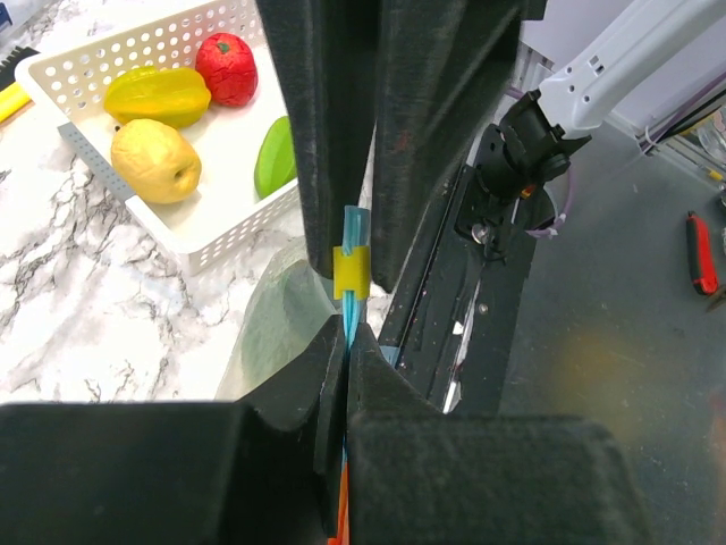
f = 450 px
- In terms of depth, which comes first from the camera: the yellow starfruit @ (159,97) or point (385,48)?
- point (385,48)
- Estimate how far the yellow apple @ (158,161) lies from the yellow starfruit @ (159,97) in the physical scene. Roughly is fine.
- around 88 millimetres
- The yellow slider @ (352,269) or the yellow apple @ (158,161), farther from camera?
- the yellow apple
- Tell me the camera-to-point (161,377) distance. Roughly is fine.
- around 379 millimetres
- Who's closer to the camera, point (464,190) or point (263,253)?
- point (263,253)
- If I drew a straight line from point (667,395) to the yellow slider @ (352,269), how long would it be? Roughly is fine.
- around 624 millimetres
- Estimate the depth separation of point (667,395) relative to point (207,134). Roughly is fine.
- around 98 millimetres
